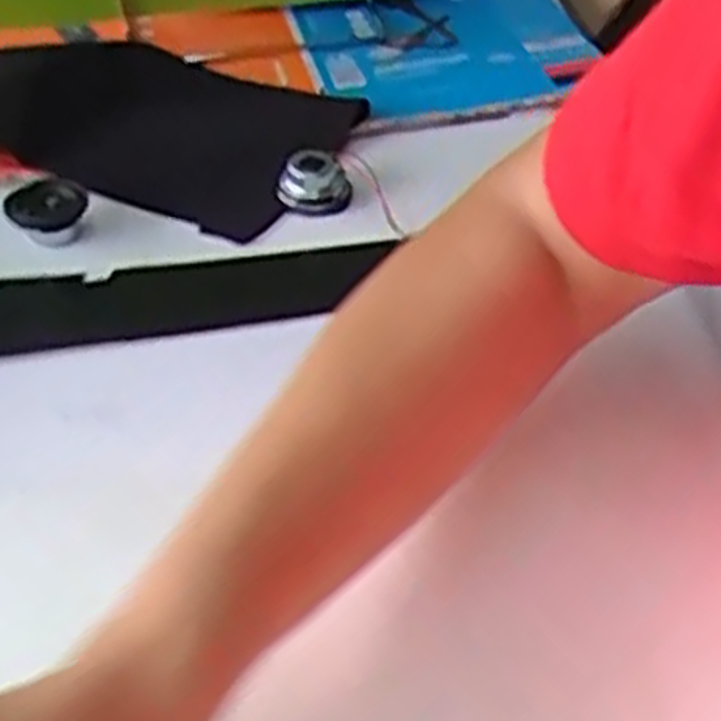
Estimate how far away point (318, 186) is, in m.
0.516
